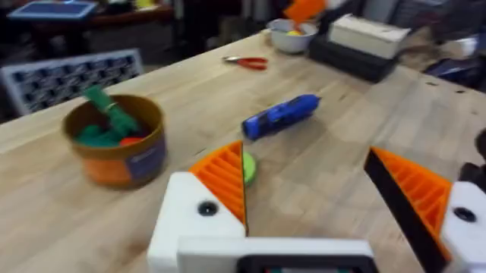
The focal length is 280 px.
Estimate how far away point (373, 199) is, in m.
0.45
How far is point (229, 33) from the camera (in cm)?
250.2
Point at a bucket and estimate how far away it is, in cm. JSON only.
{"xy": [122, 167], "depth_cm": 38.7}
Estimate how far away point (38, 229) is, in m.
0.37
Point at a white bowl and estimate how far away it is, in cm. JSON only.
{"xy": [291, 44], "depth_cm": 85.0}
